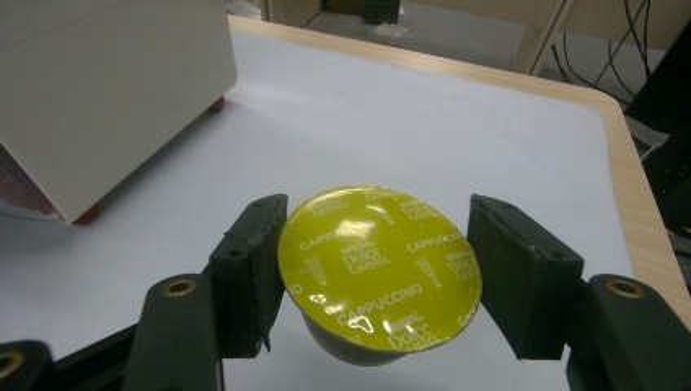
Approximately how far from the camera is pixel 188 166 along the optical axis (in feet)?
0.776

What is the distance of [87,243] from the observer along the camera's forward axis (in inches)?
7.60

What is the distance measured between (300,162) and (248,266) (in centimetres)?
18.0

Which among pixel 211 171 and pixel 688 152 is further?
pixel 688 152

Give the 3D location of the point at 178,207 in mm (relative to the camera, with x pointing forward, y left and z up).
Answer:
(213, 100, -7)

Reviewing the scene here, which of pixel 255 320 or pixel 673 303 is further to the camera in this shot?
pixel 673 303

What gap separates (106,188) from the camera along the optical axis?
192 millimetres

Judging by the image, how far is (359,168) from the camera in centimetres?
24.5

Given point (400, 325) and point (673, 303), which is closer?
point (400, 325)

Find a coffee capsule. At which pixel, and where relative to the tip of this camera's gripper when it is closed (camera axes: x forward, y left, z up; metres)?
(378, 264), offset (-0.027, 0.001, -0.010)

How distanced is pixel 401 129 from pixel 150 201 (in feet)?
0.602

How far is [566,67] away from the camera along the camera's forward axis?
1.749 m

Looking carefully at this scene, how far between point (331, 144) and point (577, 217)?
0.172 meters

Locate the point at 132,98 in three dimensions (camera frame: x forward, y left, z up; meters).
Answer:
(0.189, 0.114, 0.052)

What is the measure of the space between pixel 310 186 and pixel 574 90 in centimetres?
32.6

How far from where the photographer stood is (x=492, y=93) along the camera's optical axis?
0.324 meters

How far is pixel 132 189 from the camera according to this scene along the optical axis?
8.69 inches

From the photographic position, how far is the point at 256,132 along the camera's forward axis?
0.265 m
